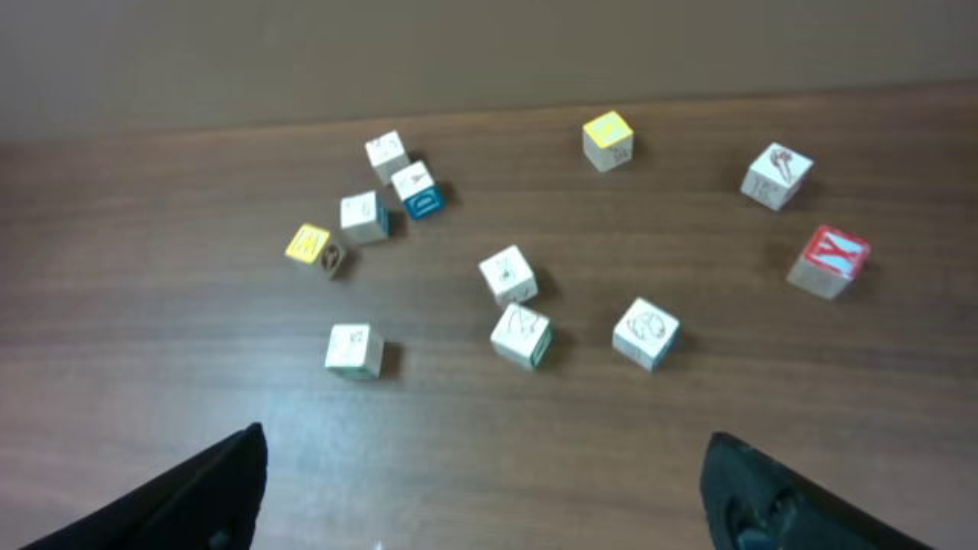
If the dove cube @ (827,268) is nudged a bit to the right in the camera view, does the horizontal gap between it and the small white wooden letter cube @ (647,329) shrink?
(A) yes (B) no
(B)
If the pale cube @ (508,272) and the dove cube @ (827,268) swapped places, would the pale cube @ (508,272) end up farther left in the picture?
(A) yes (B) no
(B)
